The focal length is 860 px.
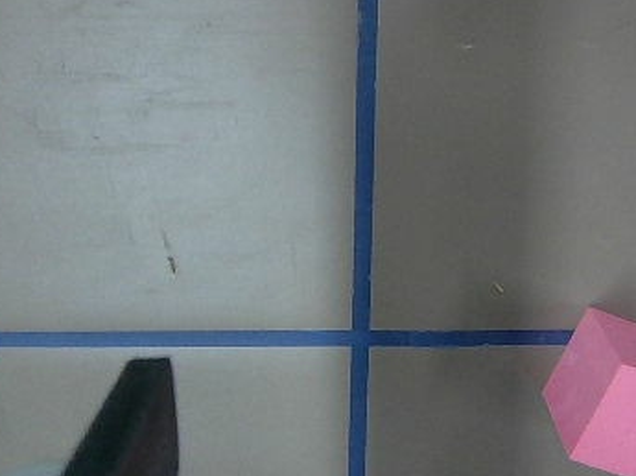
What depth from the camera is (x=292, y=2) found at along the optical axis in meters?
0.416

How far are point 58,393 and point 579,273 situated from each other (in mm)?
298

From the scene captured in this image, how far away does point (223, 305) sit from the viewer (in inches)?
18.90

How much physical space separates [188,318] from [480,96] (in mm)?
198

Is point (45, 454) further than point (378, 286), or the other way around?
point (45, 454)

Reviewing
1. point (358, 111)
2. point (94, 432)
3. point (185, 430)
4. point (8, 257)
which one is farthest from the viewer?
point (185, 430)

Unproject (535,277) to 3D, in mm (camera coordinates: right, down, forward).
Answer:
(119, 22, 470)

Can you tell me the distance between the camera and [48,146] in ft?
1.467

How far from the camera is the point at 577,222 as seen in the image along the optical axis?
45.7cm

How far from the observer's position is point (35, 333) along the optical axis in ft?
1.603

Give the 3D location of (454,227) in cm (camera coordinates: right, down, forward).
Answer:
(7.3, -0.5, 46.0)

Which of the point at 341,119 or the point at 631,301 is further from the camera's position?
the point at 631,301

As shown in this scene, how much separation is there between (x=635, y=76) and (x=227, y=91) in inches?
8.15

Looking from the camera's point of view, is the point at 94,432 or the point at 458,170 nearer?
the point at 94,432

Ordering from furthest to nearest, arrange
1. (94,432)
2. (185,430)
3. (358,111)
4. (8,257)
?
(185,430), (8,257), (358,111), (94,432)

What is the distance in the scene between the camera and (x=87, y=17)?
42.1cm

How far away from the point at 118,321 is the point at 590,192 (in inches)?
10.42

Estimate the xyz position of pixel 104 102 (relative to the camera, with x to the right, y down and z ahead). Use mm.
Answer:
(-107, -68, 437)

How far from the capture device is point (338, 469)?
519 millimetres

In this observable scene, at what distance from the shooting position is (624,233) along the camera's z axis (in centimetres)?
45.9

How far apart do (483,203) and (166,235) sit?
0.169 meters

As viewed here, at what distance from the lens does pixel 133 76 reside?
432 mm

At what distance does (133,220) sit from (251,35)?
11.7 cm
